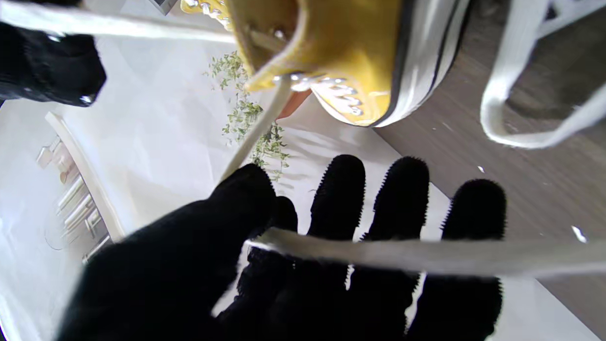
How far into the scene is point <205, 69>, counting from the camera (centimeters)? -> 55.4 centimeters
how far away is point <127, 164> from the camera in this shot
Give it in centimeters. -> 57.1 centimeters
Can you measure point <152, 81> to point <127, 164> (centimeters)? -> 19.1 centimeters
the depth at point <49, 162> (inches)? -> 25.1 inches
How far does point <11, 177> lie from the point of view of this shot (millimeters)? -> 677 millimeters
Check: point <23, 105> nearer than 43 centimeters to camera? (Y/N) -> N
